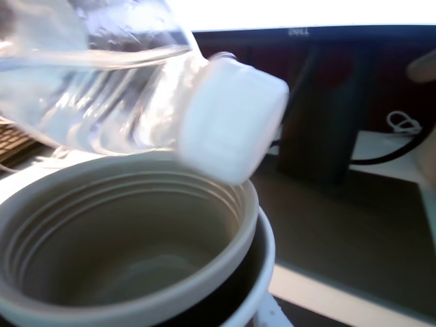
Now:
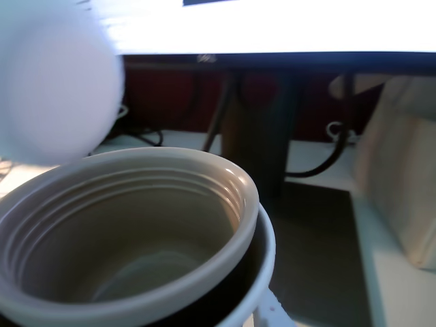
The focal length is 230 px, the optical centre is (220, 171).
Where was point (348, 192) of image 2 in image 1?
[416, 184]
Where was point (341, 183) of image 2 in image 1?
[407, 175]
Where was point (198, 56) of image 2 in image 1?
[290, 30]
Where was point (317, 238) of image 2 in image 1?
[386, 226]
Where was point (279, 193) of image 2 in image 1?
[342, 179]
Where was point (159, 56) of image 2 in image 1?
[246, 31]
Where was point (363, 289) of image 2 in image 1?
out of view
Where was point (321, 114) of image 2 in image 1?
[383, 102]
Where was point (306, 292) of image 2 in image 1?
[380, 276]
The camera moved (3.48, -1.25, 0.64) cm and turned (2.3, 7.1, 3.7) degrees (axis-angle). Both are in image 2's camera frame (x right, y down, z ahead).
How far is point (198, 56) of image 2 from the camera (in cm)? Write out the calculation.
Match in image 1: (290, 30)
Lens distortion: small
Corrected for the turn = (290, 30) rotated by (-2.3, -7.1, -3.7) degrees = (250, 43)
Parallax in x = 250 - 198 = 52 px
Pixels from centre = 250 - 220 = 30 px
Depth = (focal length · move right - pixels from centre · move ahead) / parallax = (230 · 3.48 - 30 · 0.64) / 52 = (800.4 - 19.2) / 52 = 781.2 / 52 = 15.0 cm
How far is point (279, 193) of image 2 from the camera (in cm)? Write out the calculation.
Match in image 1: (342, 179)
Lens distortion: small
Corrected for the turn = (342, 179) rotated by (-2.3, -7.1, -3.7) degrees = (308, 181)
Parallax in x = 308 - 279 = 29 px
Pixels from centre = 308 - 220 = 88 px
Depth = (focal length · move right - pixels from centre · move ahead) / parallax = (230 · 3.48 - 88 · 0.64) / 29 = (800.4 - 56.32) / 29 = 744.08 / 29 = 25.7 cm
